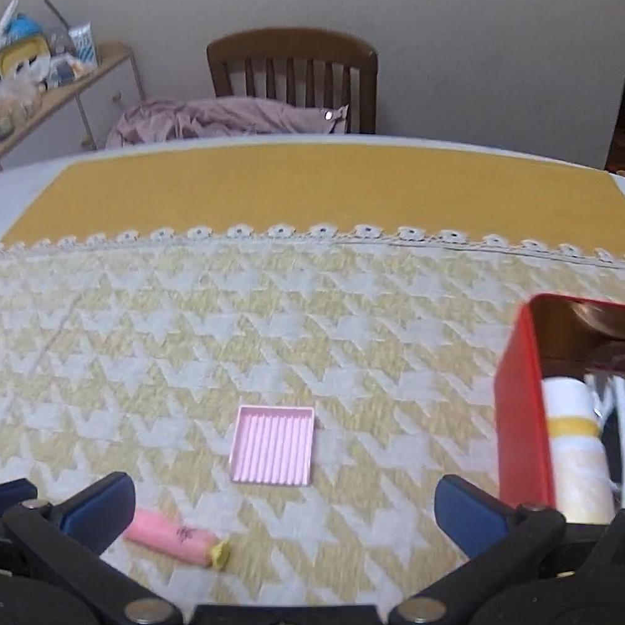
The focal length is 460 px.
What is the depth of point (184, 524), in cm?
22.8
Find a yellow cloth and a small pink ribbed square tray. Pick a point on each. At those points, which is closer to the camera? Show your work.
Yellow cloth: at (340, 185), depth ≈ 40.5 cm
Small pink ribbed square tray: at (271, 449), depth ≈ 24.6 cm
Depths: 24.6 < 40.5
Closer: small pink ribbed square tray
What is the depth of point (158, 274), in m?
0.353
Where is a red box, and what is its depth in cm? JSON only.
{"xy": [553, 340], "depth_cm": 24.0}
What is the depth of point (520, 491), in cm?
18.6
